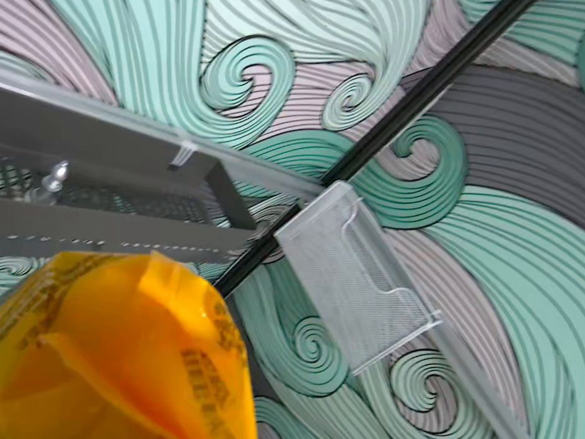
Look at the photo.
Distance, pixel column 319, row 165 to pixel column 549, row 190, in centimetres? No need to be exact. 34 centimetres.
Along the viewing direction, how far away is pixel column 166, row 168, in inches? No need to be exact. 20 inches.
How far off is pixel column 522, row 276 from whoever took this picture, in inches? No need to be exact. 27 inches.
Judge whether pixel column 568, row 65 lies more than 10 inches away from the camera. Yes.
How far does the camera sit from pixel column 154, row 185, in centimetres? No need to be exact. 51 centimetres.
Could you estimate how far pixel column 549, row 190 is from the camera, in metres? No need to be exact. 0.69 metres.
